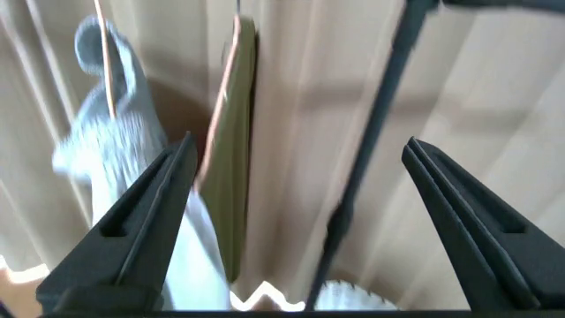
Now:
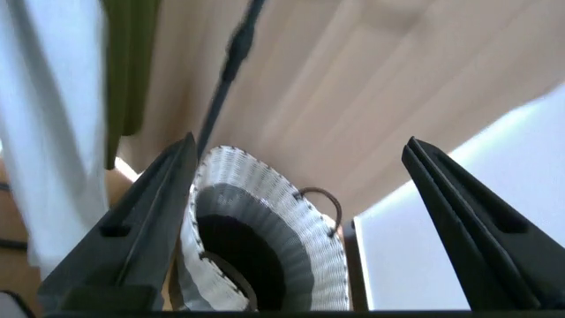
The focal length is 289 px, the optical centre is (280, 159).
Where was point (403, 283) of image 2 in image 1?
out of view
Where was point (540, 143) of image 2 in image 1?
out of view
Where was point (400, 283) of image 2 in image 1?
out of view
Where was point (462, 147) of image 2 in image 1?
out of view
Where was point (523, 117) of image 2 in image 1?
out of view
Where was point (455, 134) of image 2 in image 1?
out of view
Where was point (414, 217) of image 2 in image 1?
out of view
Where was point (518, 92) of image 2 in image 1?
out of view
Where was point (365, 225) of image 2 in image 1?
out of view
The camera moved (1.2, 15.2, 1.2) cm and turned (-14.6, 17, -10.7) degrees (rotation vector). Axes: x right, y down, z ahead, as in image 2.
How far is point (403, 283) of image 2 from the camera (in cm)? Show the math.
In image 1: out of view, so can't triangulate
Depth: about 103.5 cm
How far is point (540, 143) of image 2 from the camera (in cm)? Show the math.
In image 1: out of view, so can't triangulate
Depth: about 75.6 cm
